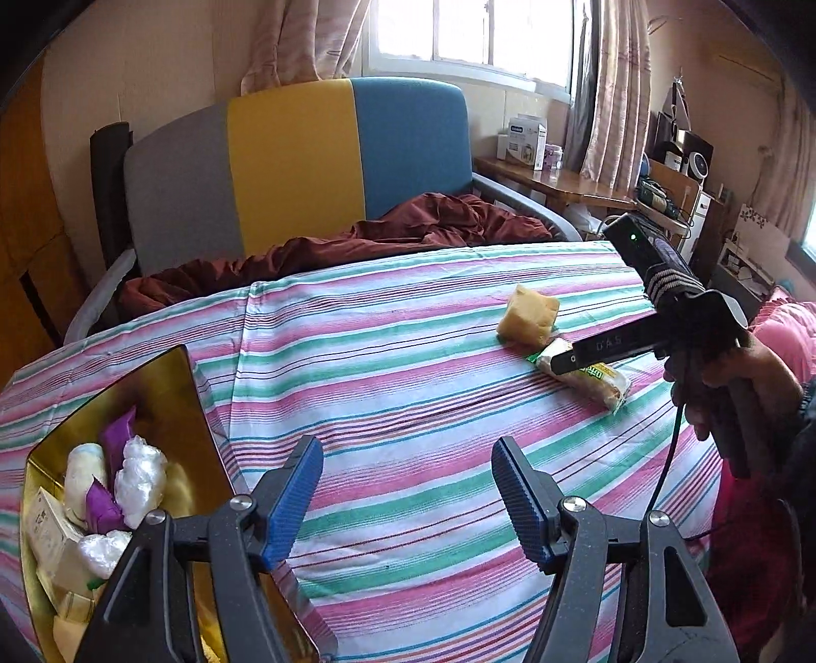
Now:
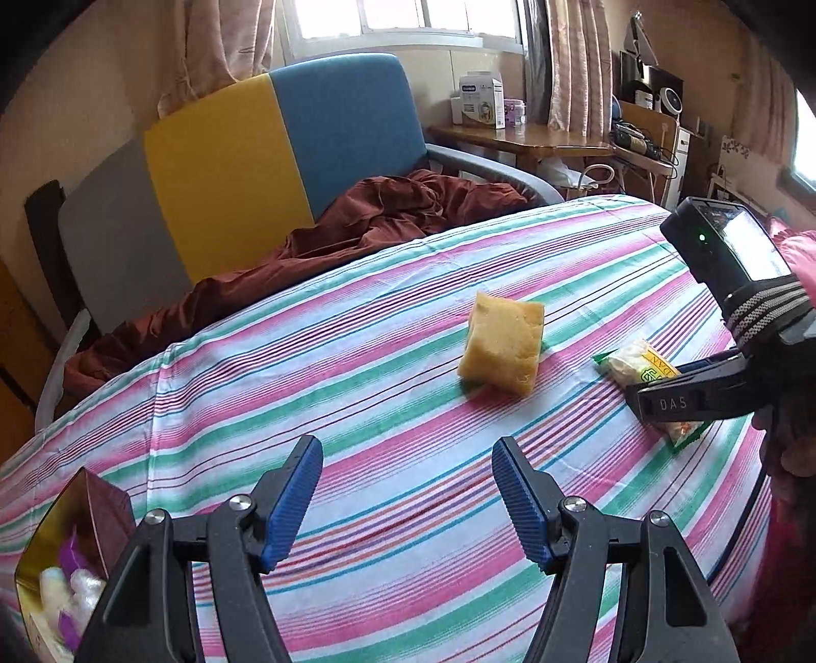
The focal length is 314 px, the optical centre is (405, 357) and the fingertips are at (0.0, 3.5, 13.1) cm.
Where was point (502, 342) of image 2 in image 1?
[530, 313]
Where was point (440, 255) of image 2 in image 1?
[486, 261]
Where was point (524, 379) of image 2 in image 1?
[540, 338]
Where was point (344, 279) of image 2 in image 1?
[415, 262]
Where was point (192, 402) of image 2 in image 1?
[286, 322]
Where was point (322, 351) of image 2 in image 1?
[402, 304]
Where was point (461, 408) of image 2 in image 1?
[499, 351]
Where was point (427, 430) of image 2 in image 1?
[477, 358]
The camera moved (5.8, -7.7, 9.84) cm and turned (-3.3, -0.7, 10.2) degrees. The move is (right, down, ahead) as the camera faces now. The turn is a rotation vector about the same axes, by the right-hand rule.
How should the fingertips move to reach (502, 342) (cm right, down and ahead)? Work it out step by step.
Match in image 1: (530, 313)
Lens distortion: too large to triangulate
Depth by eye: about 20.9 cm
Right of the camera: about 6.7 cm
Down from the camera: about -1.0 cm
Offset = (right, down, depth) - fingertips = (6.7, -1.0, 20.9) - (0.0, 3.5, 13.1) = (6.7, -4.5, 7.8) cm
Between the fingers? no
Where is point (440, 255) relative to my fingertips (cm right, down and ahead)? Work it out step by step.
Match in image 1: (486, 261)
Lens distortion: too large to triangulate
Depth by eye: about 34.0 cm
Right of the camera: about 4.0 cm
Down from the camera: about -11.5 cm
Offset = (right, down, depth) - fingertips = (4.0, -11.5, 34.0) - (0.0, 3.5, 13.1) = (4.0, -15.0, 20.9) cm
Between the fingers? no
